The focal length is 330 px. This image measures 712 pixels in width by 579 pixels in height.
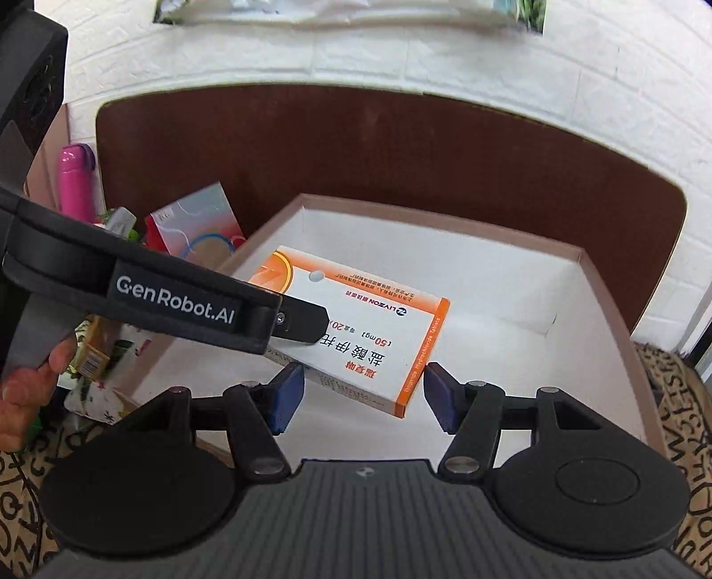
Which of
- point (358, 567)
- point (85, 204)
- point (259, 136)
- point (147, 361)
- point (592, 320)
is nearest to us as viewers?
point (358, 567)

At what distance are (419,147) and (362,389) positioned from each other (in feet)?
0.878

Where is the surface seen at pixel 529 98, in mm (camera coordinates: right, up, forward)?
(183, 211, 293)

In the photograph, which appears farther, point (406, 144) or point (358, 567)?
point (406, 144)

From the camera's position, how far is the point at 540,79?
0.277 metres

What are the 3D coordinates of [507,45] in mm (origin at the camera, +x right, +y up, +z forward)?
(154, 263, 264)

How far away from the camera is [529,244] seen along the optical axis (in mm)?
302

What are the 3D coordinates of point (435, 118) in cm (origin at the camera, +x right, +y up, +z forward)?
(7.1, 17.1, 29.8)

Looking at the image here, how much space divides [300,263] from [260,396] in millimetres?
114

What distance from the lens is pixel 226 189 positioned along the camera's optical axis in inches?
15.05

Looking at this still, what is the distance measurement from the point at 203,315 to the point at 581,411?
0.349 ft

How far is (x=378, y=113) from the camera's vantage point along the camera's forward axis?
307mm

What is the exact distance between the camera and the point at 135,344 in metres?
0.238

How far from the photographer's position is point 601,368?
212mm

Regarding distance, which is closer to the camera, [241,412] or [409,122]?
[241,412]

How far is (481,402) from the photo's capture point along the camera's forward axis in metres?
0.086

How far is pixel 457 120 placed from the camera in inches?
11.57

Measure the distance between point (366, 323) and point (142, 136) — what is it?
17.51 inches

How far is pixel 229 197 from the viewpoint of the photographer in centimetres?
38.9

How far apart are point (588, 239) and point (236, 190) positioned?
0.430 meters

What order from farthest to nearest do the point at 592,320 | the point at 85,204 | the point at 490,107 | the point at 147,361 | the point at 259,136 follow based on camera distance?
the point at 85,204
the point at 259,136
the point at 490,107
the point at 592,320
the point at 147,361

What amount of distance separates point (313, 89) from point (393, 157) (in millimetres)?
115

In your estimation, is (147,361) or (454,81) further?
(454,81)
